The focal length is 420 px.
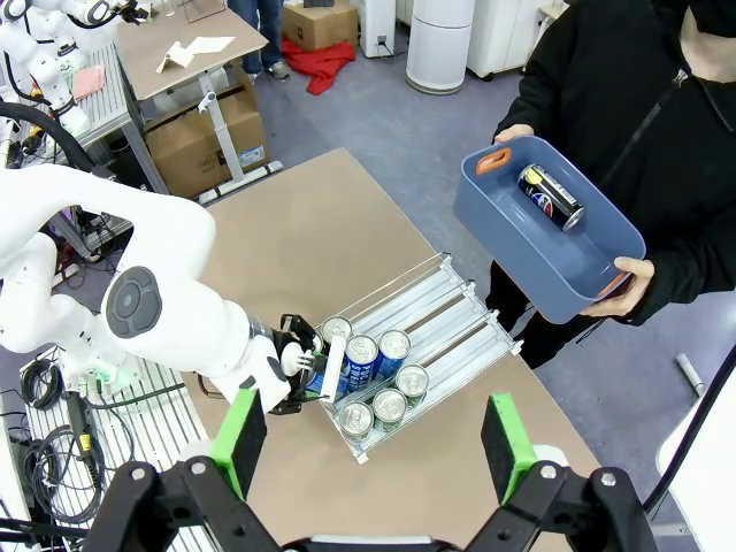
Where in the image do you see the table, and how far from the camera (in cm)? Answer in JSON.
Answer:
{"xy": [312, 230], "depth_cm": 92.0}

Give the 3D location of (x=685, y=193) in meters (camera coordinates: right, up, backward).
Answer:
(0.503, 0.145, -0.498)

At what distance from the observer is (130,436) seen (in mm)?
817

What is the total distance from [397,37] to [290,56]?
867mm

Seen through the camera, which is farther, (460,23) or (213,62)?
(460,23)

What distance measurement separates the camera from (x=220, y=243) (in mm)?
909

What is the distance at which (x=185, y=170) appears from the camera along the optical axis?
1937 millimetres

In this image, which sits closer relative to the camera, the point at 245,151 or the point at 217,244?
the point at 217,244

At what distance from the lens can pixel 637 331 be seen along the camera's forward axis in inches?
69.38

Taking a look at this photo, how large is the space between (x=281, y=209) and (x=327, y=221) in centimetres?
11.7

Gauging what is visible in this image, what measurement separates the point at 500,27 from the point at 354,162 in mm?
1945

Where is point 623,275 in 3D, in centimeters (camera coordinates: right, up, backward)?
(37.9, 1.6, -52.5)

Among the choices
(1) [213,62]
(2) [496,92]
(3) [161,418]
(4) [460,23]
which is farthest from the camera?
(2) [496,92]

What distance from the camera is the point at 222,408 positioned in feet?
2.408

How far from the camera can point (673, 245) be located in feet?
1.800

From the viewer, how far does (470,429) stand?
70.9cm

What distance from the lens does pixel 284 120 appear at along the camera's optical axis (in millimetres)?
2401

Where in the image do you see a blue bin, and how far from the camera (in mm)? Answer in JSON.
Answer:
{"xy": [524, 247], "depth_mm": 535}

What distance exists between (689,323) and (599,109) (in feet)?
6.234
